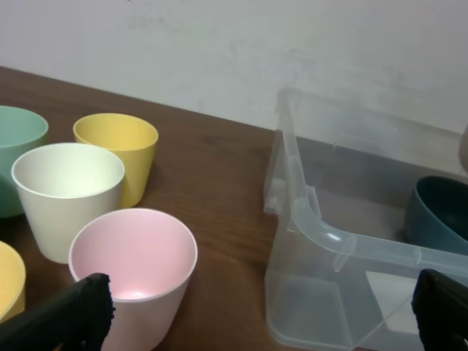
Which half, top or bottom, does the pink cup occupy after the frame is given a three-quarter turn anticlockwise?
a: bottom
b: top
b
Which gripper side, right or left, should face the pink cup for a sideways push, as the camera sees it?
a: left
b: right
a
